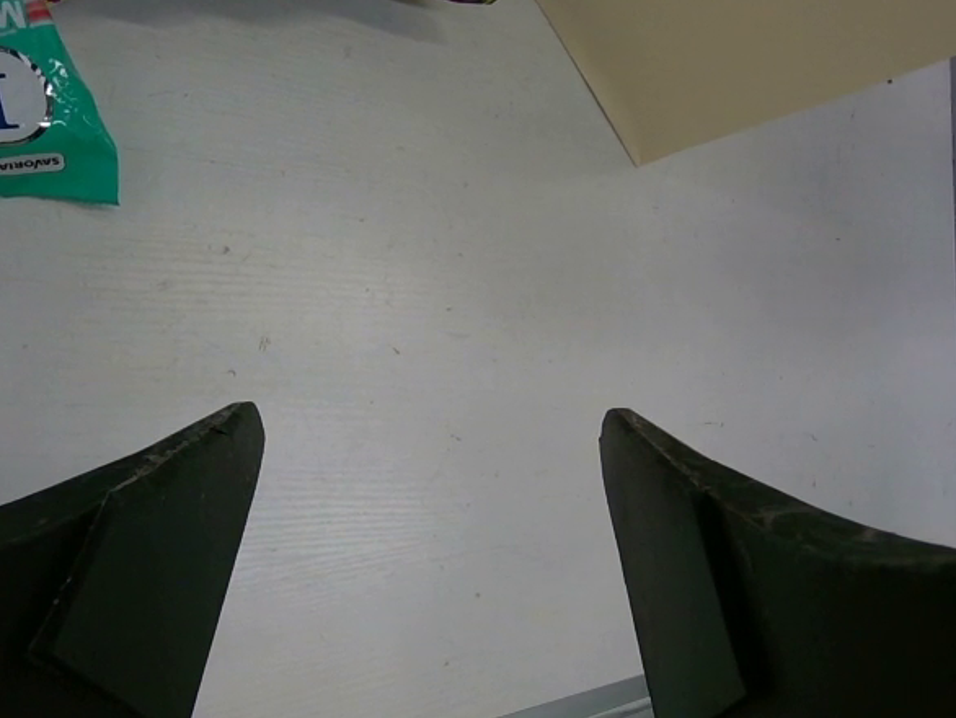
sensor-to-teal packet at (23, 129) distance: 23.1 centimeters
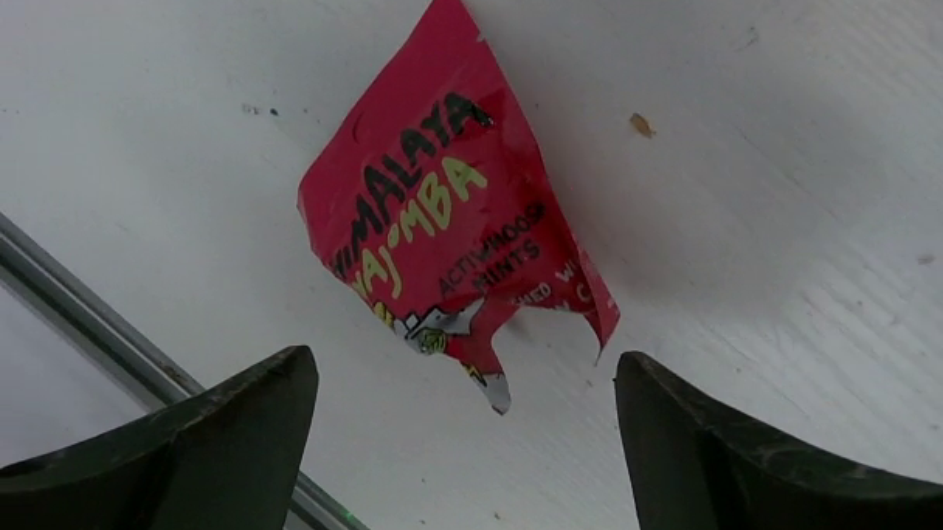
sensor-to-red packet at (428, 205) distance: 14.9 centimeters
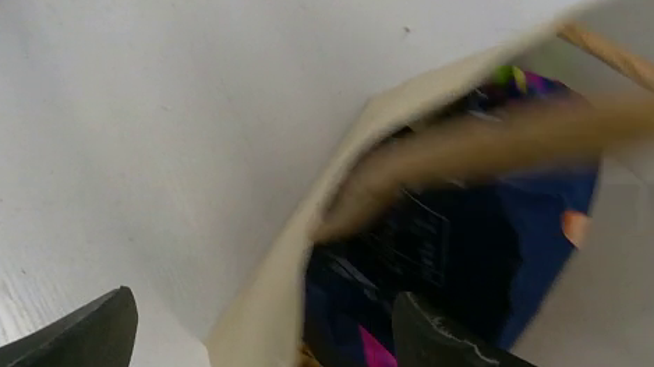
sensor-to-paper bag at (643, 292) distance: 25.7 centimeters
